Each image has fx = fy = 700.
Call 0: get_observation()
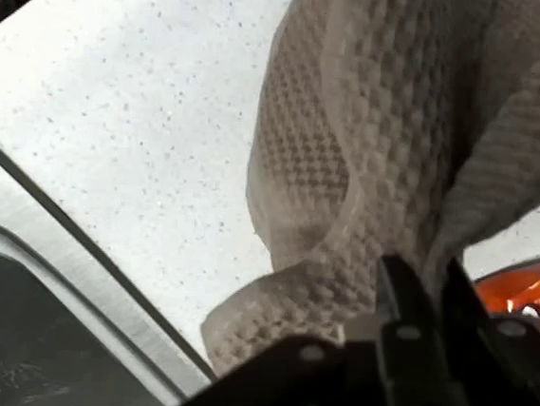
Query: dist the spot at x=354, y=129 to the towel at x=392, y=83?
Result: Approximately 1.3 cm.
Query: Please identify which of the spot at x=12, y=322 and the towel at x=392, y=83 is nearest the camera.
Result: The towel at x=392, y=83 is in front.
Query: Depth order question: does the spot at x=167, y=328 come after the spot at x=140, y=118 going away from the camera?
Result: yes
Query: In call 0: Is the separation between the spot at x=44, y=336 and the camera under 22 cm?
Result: no
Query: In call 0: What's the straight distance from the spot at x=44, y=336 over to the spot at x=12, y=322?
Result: I'd say 2.3 cm.
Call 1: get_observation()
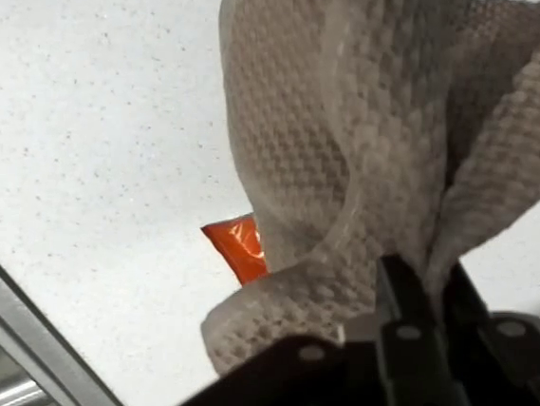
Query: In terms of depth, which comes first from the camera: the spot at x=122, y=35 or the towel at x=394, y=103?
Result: The towel at x=394, y=103, it seems.
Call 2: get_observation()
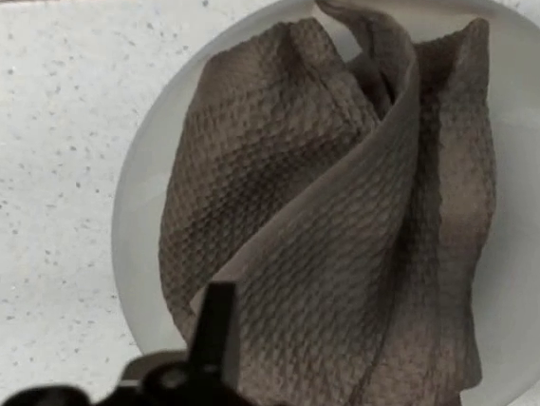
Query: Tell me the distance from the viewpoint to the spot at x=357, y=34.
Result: That's 26.4 cm.
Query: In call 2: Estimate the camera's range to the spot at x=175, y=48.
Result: The spot at x=175, y=48 sits about 31.8 cm away.
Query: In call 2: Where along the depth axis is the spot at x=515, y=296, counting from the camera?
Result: 30.7 cm from the camera.
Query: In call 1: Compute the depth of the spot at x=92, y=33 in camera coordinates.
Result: The spot at x=92, y=33 sits about 47.6 cm away.
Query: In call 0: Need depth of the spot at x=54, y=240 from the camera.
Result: That's 43.6 cm.
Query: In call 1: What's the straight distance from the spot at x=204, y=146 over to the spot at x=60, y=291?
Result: Somewhere around 18.0 cm.
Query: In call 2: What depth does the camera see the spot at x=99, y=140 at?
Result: Looks like 33.1 cm.
